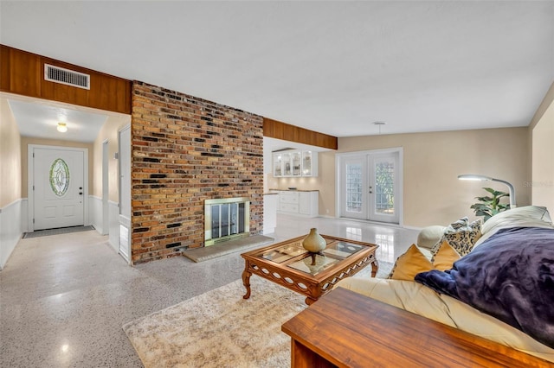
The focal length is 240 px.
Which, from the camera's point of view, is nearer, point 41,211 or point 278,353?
point 278,353

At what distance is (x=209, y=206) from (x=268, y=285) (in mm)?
1776

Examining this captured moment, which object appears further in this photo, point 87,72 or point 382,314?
point 87,72

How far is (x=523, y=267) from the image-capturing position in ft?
2.74

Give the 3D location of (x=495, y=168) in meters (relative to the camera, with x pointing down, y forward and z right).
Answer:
(-0.31, 4.63, 4.28)

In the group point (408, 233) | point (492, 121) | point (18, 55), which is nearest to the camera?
point (18, 55)

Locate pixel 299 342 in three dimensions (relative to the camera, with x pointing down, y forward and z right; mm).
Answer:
(613, 913, 85)

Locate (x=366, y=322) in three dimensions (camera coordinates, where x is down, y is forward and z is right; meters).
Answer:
(0.54, 0.91, 0.35)

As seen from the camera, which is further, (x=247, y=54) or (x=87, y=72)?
(x=87, y=72)

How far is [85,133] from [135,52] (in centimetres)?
395

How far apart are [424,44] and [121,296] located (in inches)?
141

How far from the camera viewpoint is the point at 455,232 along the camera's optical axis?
2.10 meters

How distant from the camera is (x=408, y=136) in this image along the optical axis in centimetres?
558

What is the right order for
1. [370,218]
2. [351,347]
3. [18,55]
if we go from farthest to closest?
[370,218]
[18,55]
[351,347]

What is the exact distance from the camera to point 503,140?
4.58m

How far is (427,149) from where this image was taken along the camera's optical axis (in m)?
5.34

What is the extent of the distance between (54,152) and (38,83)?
4143 millimetres

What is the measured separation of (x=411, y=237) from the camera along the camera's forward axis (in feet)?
15.4

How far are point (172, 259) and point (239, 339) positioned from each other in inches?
78.0

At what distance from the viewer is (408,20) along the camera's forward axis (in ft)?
5.62

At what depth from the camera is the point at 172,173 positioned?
335 centimetres

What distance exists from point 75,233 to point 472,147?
844cm

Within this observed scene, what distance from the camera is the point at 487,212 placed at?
4094 millimetres
